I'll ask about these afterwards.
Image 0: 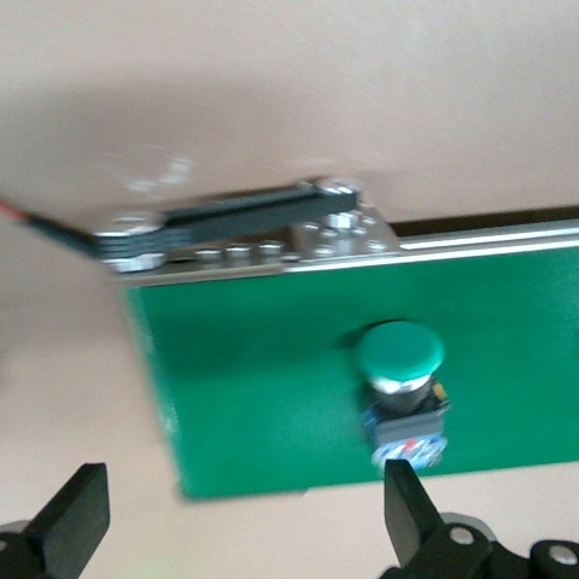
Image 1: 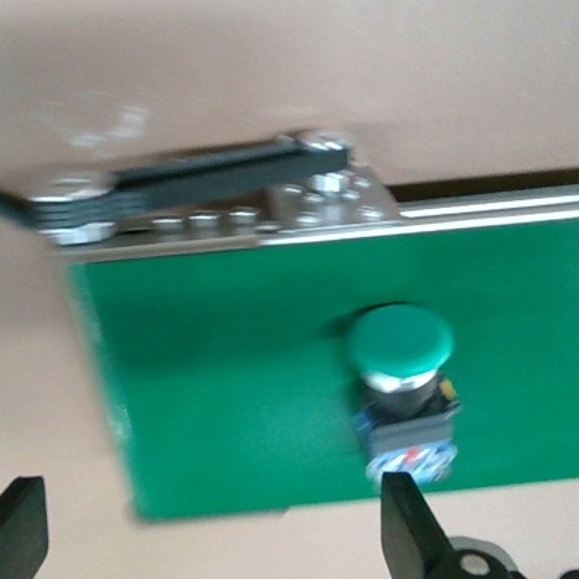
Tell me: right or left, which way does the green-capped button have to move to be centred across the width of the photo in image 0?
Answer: left
